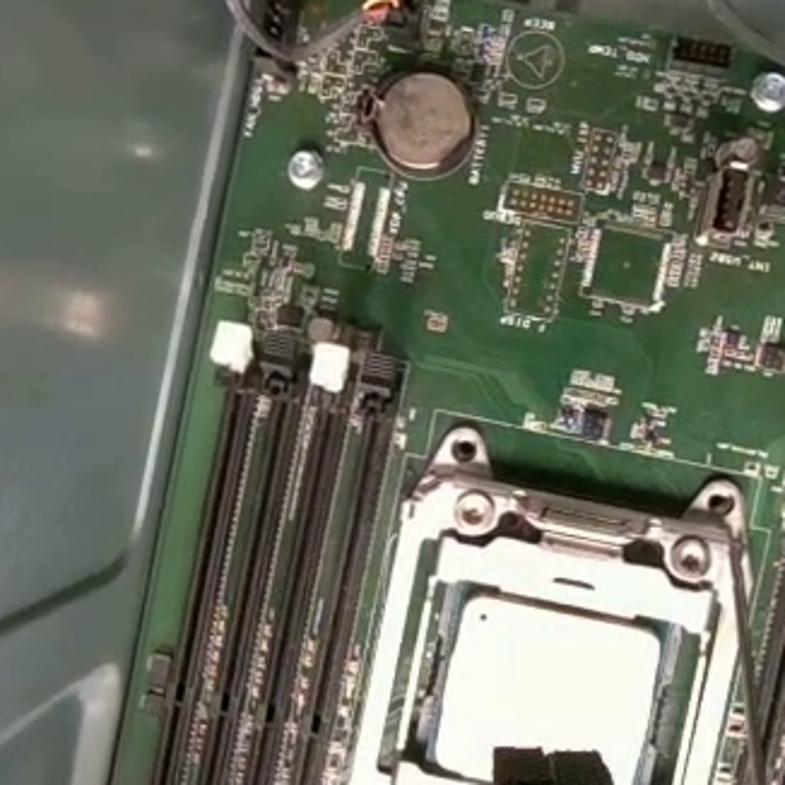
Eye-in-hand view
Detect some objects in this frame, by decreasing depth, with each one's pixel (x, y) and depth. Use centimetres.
1. silver screw: [307, 167], 20.6 cm
2. silver screw: [475, 511], 20.0 cm
3. silver screw: [689, 557], 19.7 cm

